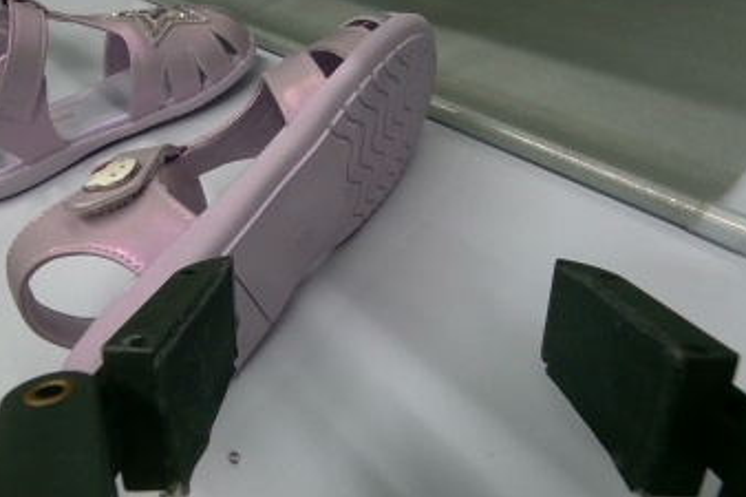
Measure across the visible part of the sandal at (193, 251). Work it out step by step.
True size ≈ 15.5 cm
Edge pixels: (45, 337), (423, 118)
Size in pixels = √((423 − 45)² + (337 − 118)²) = 437 px
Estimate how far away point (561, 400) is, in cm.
13.7
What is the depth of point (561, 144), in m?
0.201
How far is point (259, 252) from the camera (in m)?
0.139
